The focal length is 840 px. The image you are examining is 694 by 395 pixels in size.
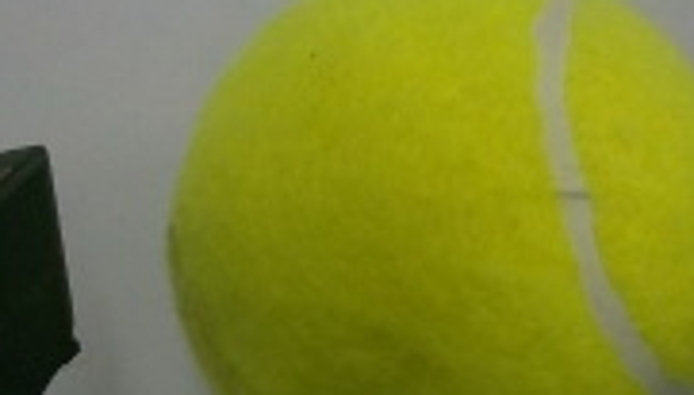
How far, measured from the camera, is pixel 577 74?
0.079 metres

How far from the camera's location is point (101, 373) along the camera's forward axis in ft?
0.446

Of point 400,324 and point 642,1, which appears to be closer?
point 400,324

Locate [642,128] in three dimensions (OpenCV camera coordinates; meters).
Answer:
(0.029, -0.007, 0.080)

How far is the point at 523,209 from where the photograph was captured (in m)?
0.075

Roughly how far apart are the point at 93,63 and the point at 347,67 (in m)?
0.081

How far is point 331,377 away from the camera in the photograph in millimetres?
78

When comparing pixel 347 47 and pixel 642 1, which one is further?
pixel 642 1

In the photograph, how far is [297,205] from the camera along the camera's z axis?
79 mm

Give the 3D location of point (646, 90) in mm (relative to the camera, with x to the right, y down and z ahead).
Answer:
(30, -11, 83)

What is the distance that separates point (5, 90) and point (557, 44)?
0.344 ft

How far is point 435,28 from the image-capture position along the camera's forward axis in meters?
0.082

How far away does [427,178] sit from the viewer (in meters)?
0.076

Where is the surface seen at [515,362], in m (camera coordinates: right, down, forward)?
(0.015, 0.015, 0.075)

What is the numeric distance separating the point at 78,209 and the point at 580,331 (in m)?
0.095

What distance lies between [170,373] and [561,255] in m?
0.081

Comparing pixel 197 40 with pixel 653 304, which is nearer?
pixel 653 304

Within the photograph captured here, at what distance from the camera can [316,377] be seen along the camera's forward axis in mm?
79

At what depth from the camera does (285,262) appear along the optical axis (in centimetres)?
8.0
